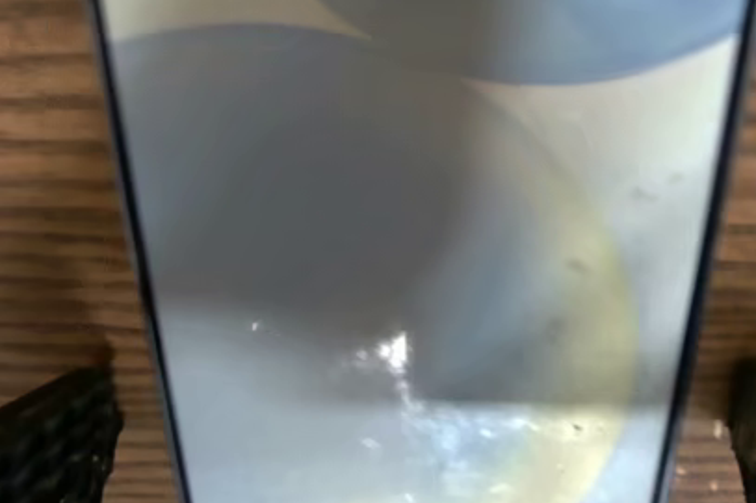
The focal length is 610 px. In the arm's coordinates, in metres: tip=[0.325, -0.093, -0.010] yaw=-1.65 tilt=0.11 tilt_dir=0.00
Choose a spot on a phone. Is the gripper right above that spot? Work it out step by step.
Phone: at (428, 51)
Where the gripper would land: (397, 396)
Gap right in the picture ≈ 0.004 m
Gap up in the picture ≈ 0.054 m
Picture right, in the arm's axes = (cos(yaw), sin(yaw)) = (cos(-1.65), sin(-1.65)) = (-0.079, -0.997)
Picture up, in the arm's axes = (-sin(yaw), cos(yaw)) = (0.997, -0.079)
Move = gap right × picture right + gap up × picture up = 0.004 × (-0.079, -0.997) + 0.054 × (0.997, -0.079) = (0.054, -0.008) m
Goal = tip + move = (0.325, -0.093) + (0.054, -0.008) = (0.379, -0.101) m
Length of the move = √(0.054² + (-0.008)²) = 0.055 m
Lined up (within 0.02 m)? 0.055 ≥ 0.02, so no
